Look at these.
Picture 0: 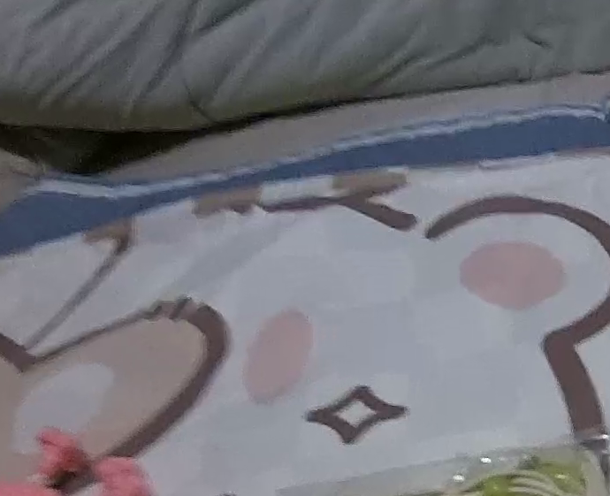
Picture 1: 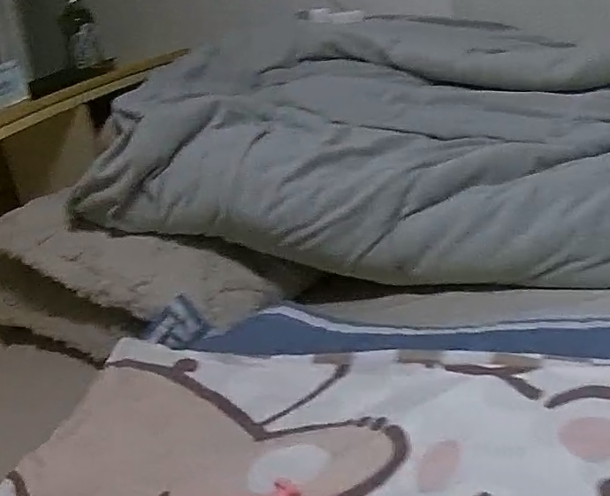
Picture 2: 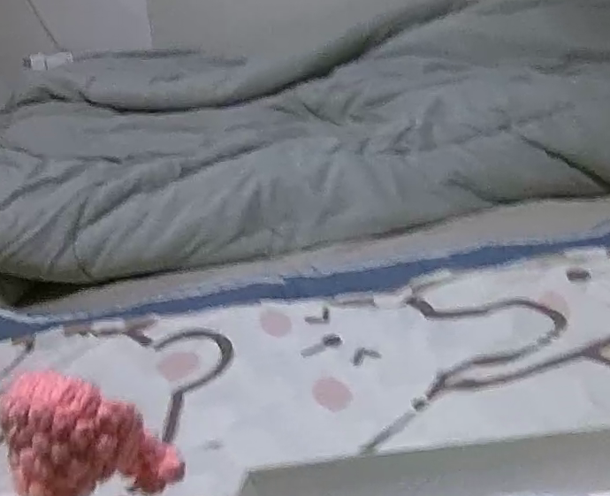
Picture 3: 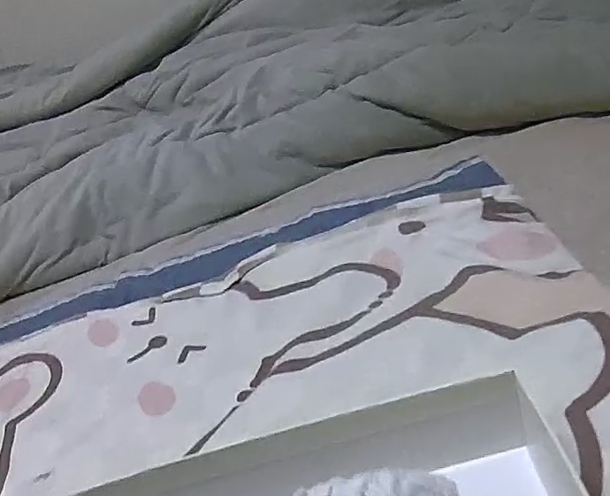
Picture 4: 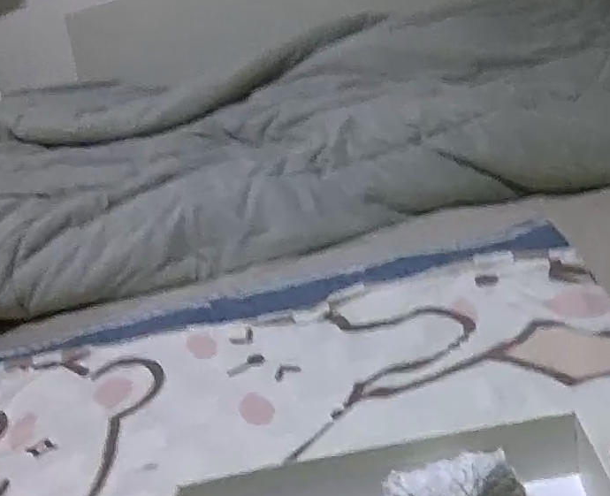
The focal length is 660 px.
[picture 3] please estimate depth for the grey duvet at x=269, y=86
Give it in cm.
82.0
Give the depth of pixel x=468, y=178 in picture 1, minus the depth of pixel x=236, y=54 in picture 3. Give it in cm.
-27.7
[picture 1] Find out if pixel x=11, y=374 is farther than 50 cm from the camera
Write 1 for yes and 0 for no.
1
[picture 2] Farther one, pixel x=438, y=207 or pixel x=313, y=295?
pixel x=438, y=207
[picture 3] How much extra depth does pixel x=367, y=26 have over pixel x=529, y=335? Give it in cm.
50.3
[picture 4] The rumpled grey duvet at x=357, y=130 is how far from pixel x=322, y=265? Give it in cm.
21.2
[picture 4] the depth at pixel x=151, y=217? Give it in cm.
89.2
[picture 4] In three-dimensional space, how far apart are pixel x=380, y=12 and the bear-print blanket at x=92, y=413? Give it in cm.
91.1
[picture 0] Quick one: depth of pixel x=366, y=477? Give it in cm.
20.9
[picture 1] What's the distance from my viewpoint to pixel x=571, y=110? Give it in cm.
79.7
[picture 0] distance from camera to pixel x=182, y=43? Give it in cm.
51.5
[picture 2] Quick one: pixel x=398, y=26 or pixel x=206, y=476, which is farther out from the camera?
pixel x=398, y=26
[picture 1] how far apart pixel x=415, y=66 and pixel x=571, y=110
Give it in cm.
23.4
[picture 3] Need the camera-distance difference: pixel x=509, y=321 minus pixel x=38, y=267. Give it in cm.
-36.6
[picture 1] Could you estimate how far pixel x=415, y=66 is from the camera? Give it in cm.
91.9
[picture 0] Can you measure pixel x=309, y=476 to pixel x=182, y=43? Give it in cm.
39.9
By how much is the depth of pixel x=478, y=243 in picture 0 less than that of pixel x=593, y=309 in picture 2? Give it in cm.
23.7
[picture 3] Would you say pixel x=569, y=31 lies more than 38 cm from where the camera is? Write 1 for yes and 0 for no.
1
